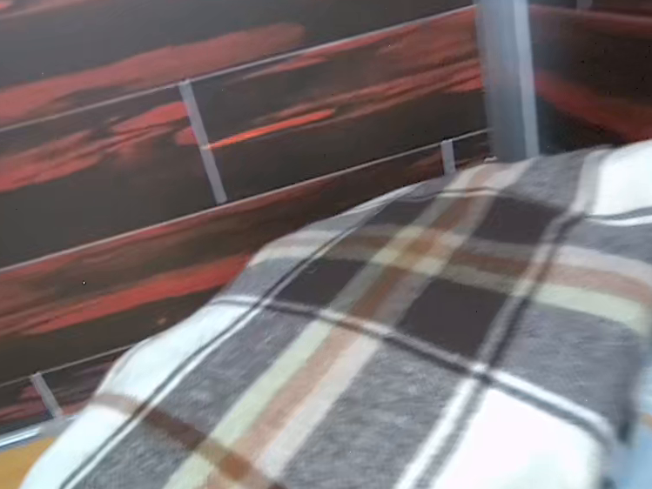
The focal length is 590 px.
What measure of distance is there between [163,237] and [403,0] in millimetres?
300

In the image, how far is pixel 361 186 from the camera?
576mm

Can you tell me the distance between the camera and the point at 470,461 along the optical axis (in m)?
0.203

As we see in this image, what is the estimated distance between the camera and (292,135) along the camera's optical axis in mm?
547

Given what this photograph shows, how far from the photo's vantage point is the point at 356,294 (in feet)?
0.993

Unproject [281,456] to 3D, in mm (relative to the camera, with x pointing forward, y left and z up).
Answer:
(229, 16, -77)

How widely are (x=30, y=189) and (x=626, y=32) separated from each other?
0.487 meters

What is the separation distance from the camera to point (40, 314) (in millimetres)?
578

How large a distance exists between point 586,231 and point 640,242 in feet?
0.088

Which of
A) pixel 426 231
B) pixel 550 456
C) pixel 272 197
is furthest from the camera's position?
pixel 272 197

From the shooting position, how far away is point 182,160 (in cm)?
54.0

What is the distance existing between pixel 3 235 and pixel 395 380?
441 millimetres

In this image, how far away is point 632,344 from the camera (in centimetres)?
22.5

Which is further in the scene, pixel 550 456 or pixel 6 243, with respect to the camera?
pixel 6 243

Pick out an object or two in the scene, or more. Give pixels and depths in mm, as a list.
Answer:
- scarf (385, 415): 228 mm

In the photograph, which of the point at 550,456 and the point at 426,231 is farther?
the point at 426,231

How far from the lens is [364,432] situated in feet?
0.735

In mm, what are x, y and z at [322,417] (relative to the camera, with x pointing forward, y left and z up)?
(238, 1, -65)
